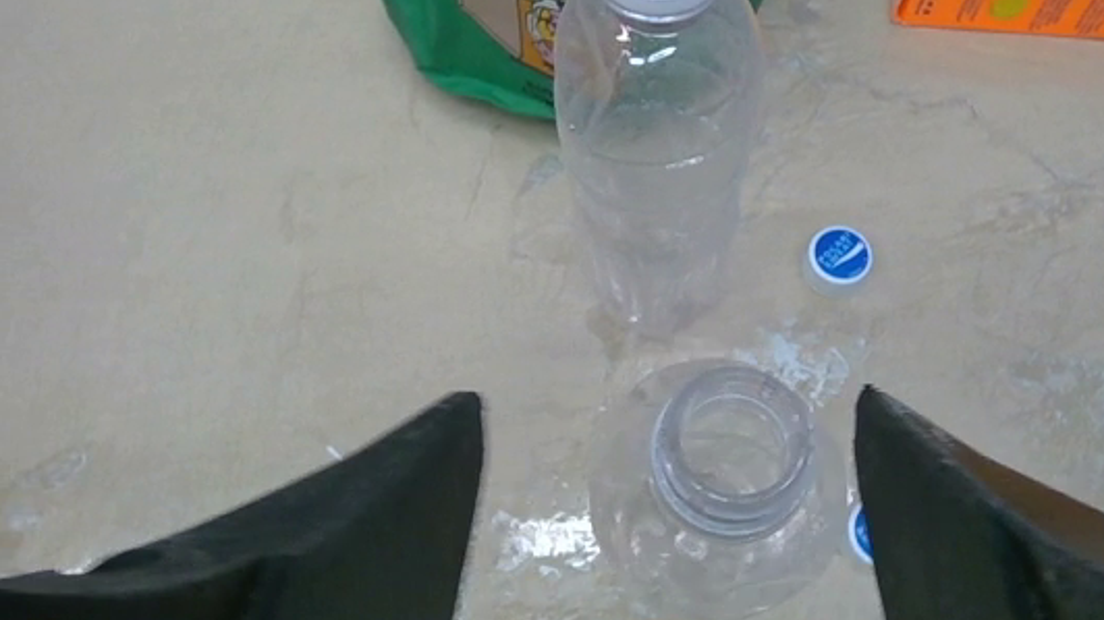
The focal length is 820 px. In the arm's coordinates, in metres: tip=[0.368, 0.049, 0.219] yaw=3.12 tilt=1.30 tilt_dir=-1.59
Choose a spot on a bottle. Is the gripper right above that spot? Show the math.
Bottle: at (660, 54)
Going straight down, the gripper lands at: (667, 556)
Offset right in the image ≈ -0.002 m
Offset up in the image ≈ 0.101 m
Image right, in the arm's axes = (cos(yaw), sin(yaw)) = (cos(3.12), sin(3.12)) = (-1.000, 0.022)
Image up, in the arm's axes = (-sin(yaw), cos(yaw)) = (-0.022, -1.000)
Move = offset right × image right + offset up × image up = -0.002 × (-1.000, 0.022) + 0.101 × (-0.022, -1.000) = (0.000, -0.101) m
New position = tip + move = (0.368, 0.049) + (0.000, -0.101) = (0.368, -0.052) m
Length of the move = √(0.000² + (-0.101)²) = 0.101 m
Lined up (within 0.02 m)? 0.101 ≥ 0.02, so no
